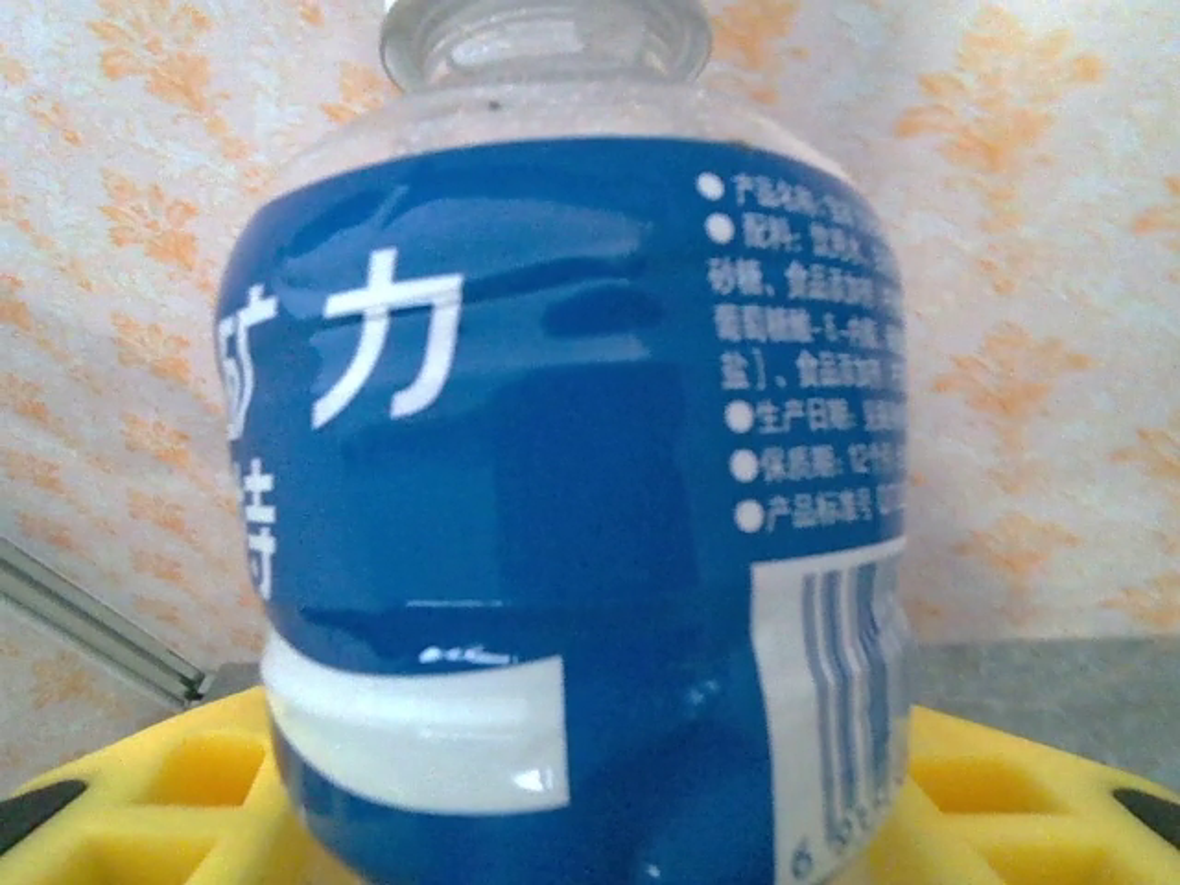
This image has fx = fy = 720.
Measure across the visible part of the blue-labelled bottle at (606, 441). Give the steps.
Actual span ~ 6.5 cm
Edge pixels: (231, 447), (905, 437)
Apparent span = sqrt((905 - 231)**2 + (447 - 437)**2) = 674 px
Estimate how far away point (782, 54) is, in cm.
24.0
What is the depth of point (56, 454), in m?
0.51
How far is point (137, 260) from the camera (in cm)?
36.2
